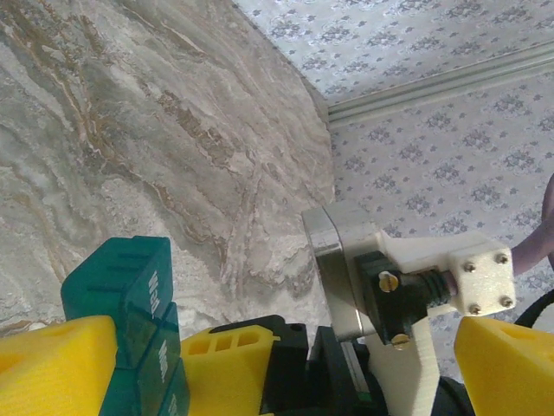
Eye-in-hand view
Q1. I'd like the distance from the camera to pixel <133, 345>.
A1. 0.104 m

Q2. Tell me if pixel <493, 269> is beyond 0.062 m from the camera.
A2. yes

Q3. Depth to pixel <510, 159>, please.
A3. 0.656 m

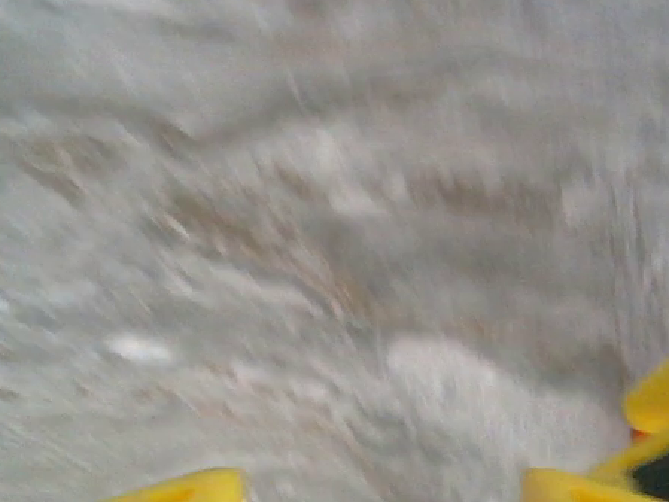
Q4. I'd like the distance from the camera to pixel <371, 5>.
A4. 0.458 m

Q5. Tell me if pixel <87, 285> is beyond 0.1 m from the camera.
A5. yes

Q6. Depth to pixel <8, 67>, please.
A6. 0.365 m

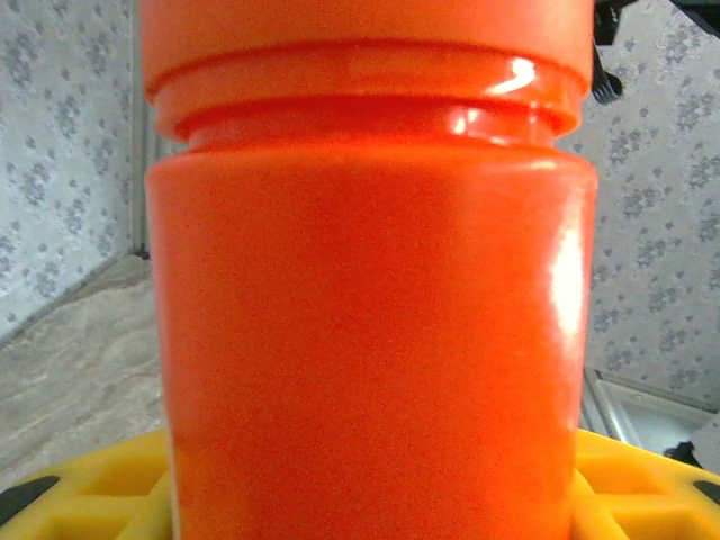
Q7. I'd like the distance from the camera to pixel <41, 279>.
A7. 0.538 m

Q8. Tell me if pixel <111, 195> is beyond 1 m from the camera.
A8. no

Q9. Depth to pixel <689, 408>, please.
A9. 0.736 m

